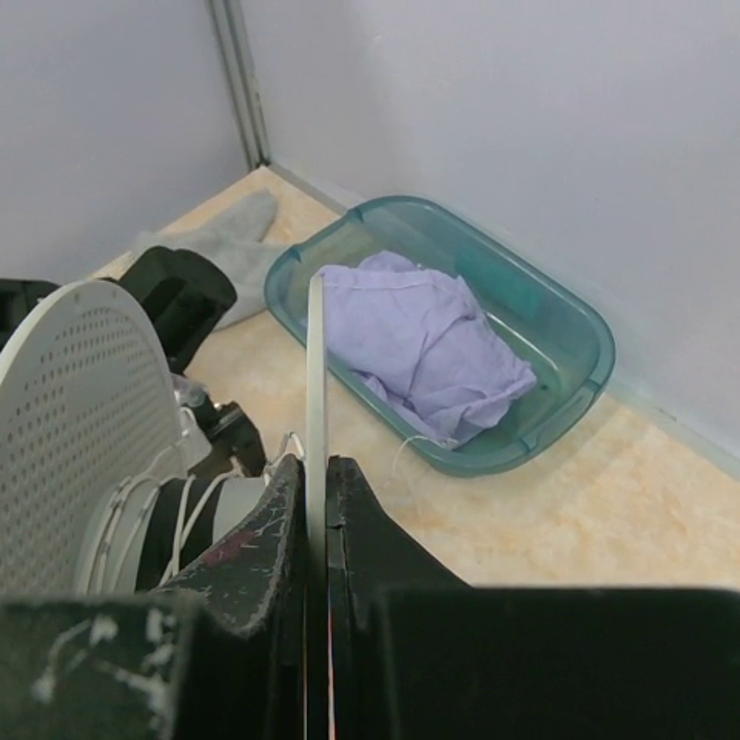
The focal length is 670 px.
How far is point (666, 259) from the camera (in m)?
0.617
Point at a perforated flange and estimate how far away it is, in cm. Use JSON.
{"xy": [73, 423], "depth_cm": 16.3}
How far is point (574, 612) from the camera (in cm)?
3.3
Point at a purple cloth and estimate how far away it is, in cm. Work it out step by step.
Pixel: (409, 332)
Opposite edges: (369, 388), (466, 286)
Apparent size = √((466 - 369)² + (388 - 286)²) = 141 px
Physical size ≈ 15.5 cm
Depth = focal length · physical size / apparent size = 670 · 15.5 / 141 = 73.7 cm
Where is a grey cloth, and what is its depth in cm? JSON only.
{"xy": [222, 239], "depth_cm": 90.2}
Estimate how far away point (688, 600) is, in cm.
3.4
